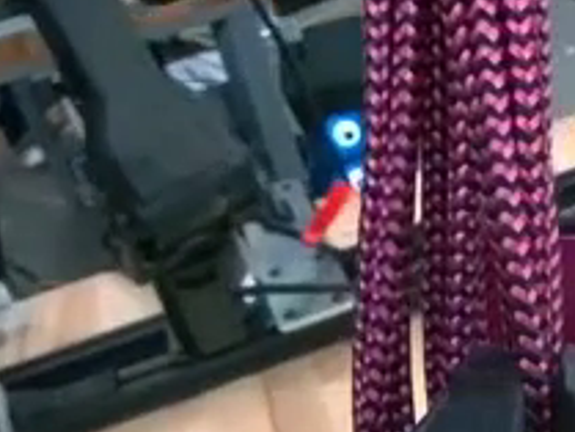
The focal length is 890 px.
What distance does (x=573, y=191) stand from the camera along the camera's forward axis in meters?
0.59

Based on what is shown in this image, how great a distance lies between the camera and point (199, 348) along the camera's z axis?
54.3 centimetres

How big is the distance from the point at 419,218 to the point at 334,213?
1.648ft

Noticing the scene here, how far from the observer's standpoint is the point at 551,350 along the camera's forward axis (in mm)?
95

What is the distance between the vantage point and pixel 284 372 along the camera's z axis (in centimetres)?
54.2

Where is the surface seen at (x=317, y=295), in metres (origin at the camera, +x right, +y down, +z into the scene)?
(0.021, 0.049, 0.555)

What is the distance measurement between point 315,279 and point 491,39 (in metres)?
0.47

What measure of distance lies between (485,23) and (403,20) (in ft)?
0.04

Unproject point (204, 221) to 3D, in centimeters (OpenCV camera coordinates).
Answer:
(-4.3, 0.3, 51.9)

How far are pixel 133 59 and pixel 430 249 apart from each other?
0.40 metres

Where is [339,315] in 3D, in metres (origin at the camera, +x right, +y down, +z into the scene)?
(0.034, 0.060, 0.545)

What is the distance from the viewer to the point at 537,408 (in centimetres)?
9.3

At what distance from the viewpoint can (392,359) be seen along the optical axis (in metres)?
0.11

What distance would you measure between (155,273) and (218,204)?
0.05 m

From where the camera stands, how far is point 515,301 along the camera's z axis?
0.10 metres

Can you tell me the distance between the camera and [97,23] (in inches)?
19.10

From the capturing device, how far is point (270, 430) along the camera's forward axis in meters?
0.50
